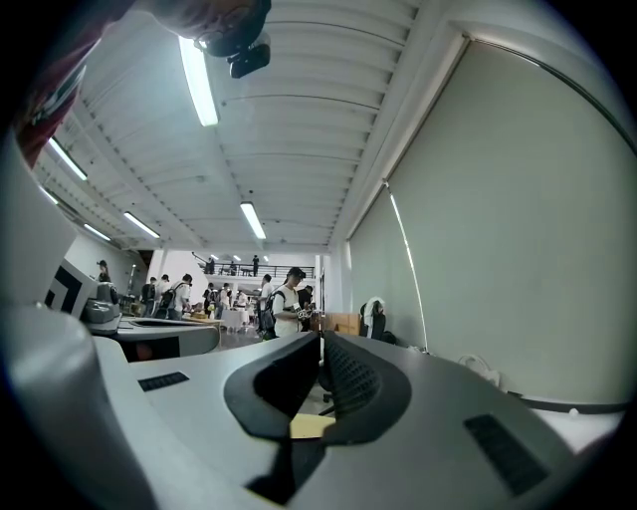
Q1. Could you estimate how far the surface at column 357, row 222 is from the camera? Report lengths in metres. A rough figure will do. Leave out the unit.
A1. 2.7

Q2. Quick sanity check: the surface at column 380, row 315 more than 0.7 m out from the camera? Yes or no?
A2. Yes

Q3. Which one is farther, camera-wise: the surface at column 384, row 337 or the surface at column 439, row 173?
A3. surface at column 384, row 337

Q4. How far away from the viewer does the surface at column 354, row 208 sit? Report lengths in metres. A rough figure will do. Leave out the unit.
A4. 2.4

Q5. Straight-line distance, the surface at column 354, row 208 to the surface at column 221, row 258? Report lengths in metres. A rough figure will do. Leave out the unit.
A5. 4.3

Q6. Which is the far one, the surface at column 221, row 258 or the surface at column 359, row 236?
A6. surface at column 221, row 258

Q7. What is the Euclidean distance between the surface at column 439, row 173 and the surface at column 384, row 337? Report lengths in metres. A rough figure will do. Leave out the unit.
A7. 1.7

